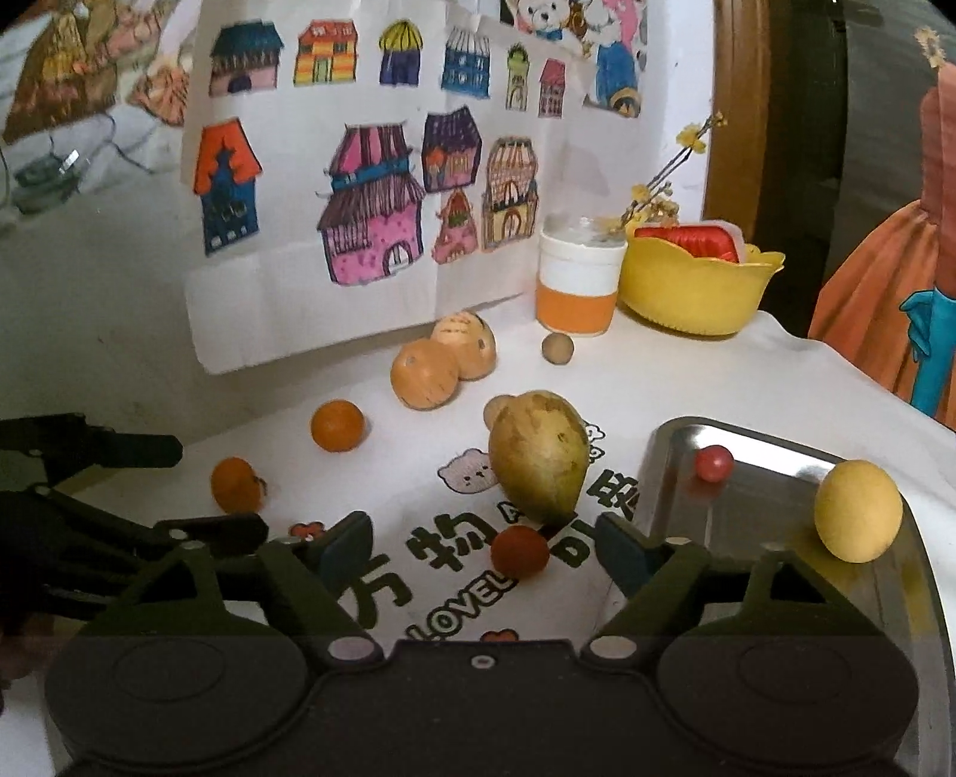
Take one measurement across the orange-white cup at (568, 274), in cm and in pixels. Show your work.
Real span: about 7.7 cm
Opposite edges: (538, 269), (618, 284)
Span in the image = sqrt((618 - 538)^2 + (284 - 269)^2) = 81 px
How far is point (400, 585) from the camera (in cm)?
18.7
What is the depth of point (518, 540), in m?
0.189
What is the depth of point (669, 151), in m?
0.510
